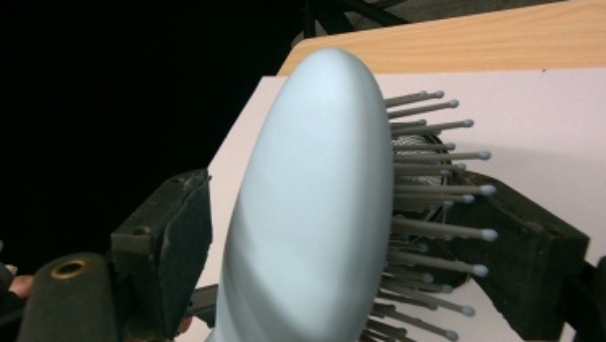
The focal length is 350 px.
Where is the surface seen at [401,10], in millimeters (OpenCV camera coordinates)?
(428, -701, 1527)

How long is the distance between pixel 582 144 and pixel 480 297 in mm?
130

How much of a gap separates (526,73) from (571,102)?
49mm

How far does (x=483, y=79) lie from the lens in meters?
0.324

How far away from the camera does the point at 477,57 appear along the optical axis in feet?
1.204

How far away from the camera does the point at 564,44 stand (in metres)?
0.316

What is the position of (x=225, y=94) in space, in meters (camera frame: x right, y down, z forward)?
(-0.292, -0.288, 1.309)

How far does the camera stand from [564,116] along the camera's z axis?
0.265m

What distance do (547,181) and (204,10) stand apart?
1196 millimetres

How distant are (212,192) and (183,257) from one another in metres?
0.441

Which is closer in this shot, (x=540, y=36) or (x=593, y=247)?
(x=593, y=247)

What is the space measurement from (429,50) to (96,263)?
0.427m

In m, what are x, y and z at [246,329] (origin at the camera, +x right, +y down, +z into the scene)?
(-0.014, 0.039, 0.086)

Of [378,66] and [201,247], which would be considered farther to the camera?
[378,66]

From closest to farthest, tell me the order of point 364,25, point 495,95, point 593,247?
1. point 593,247
2. point 495,95
3. point 364,25

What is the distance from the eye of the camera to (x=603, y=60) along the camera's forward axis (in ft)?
0.946

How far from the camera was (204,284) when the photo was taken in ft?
1.369

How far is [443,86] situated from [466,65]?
47mm

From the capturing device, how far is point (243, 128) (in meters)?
0.540

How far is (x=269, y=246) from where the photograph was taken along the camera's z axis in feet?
0.267

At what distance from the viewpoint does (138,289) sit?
0.067 meters

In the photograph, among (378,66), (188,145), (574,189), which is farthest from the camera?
(188,145)

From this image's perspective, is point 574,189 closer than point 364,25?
Yes
